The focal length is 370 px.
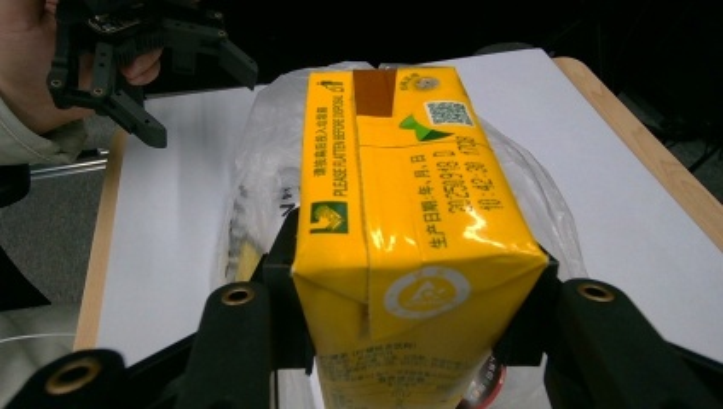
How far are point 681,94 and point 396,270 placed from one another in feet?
5.554

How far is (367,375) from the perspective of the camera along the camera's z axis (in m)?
0.087

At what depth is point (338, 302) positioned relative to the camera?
0.067 m

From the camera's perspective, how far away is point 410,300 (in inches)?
2.66

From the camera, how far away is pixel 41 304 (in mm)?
464

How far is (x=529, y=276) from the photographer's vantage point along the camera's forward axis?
0.066 metres

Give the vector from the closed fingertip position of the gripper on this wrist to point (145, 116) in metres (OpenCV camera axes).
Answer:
(-0.153, -0.066, 0.134)

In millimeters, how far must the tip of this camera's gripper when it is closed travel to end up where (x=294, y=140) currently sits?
233

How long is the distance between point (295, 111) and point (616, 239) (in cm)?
30.1

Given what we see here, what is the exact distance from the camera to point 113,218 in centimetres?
33.5

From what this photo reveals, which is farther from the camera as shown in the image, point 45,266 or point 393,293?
point 45,266

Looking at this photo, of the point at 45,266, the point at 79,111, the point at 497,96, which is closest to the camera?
the point at 79,111

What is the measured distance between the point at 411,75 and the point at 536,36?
1.566 metres

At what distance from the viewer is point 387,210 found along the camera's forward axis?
67 millimetres

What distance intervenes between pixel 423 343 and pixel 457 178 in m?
0.036

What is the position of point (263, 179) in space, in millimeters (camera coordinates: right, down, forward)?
(-82, -21, 312)

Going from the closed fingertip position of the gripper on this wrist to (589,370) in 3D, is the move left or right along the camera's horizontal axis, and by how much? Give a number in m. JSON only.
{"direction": "right", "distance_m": 0.026}

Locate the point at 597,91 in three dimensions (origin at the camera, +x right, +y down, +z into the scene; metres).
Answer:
(0.301, -0.144, 0.467)

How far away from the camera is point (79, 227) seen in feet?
3.581

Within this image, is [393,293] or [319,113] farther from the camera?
[319,113]

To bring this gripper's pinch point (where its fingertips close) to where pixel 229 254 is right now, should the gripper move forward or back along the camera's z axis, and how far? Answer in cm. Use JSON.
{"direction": "forward", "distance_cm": 15.5}

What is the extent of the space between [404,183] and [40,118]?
1.176ft

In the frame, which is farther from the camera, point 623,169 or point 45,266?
point 45,266

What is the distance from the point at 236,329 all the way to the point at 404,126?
0.174 feet

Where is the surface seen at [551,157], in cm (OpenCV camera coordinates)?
(19.4, -4.8, 37.6)

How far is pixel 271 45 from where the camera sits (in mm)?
1124

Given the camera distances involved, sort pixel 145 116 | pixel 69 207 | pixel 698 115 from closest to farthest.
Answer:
pixel 145 116 < pixel 69 207 < pixel 698 115
